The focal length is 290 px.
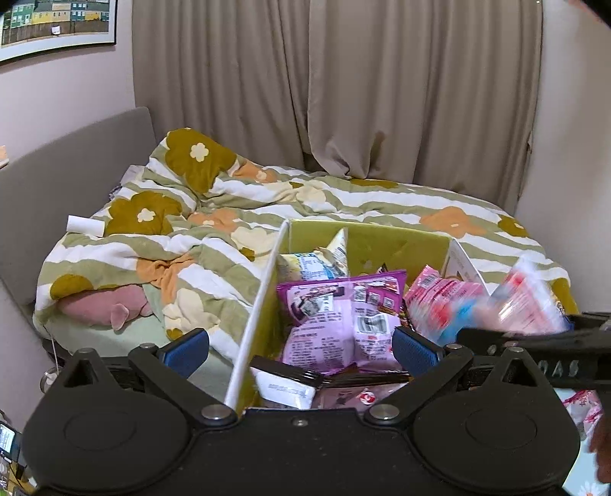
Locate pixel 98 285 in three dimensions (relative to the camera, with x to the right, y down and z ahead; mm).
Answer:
(-509, 48, 583)

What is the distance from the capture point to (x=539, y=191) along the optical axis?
3.407ft

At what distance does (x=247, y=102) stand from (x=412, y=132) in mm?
818

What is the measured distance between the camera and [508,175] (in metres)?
1.215

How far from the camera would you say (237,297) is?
633 mm

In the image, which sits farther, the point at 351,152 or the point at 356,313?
the point at 351,152

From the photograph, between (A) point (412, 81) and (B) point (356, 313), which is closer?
(B) point (356, 313)

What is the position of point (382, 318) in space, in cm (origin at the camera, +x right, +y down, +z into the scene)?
(7.1, 4.5, 24.0)

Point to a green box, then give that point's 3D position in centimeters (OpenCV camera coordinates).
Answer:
(366, 244), at (9.1, -3.1, 38.8)

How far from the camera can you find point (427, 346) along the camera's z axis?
0.107 meters

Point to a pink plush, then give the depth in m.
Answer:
(107, 305), 0.589 m

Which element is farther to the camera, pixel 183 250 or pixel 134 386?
pixel 183 250

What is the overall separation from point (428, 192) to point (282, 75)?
0.858 m

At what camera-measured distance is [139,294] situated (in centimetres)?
63.7

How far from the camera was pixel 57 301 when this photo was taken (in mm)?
550

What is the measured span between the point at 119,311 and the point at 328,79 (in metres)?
1.184

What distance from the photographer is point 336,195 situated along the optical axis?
1.114 metres

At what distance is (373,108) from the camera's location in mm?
1128

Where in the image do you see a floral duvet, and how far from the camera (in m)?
(267,198), 1.035 m
